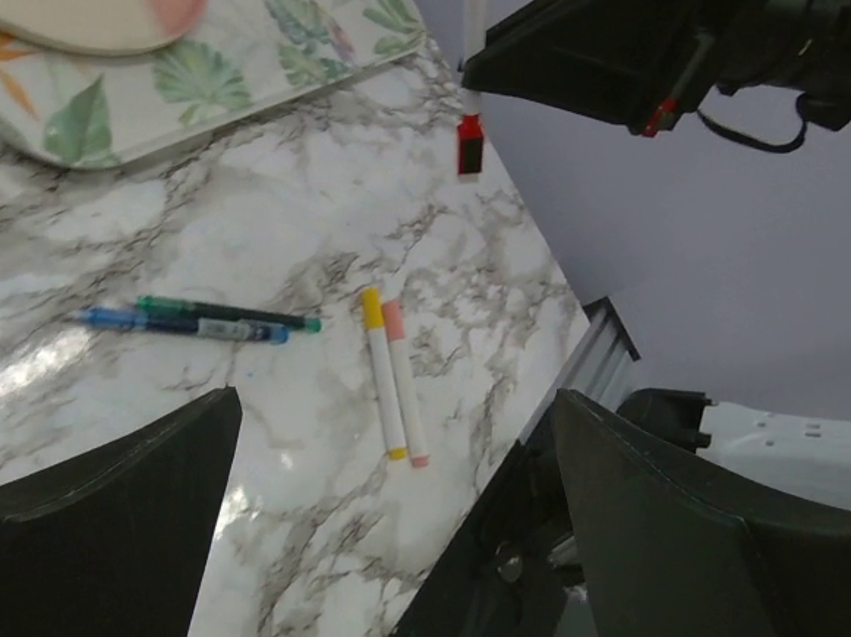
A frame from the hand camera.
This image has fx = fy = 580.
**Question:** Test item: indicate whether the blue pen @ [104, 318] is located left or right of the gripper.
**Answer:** left

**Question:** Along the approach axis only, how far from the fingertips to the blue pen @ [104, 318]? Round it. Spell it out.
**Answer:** ten centimetres

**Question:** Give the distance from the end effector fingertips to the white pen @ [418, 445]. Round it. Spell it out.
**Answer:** twenty-six centimetres

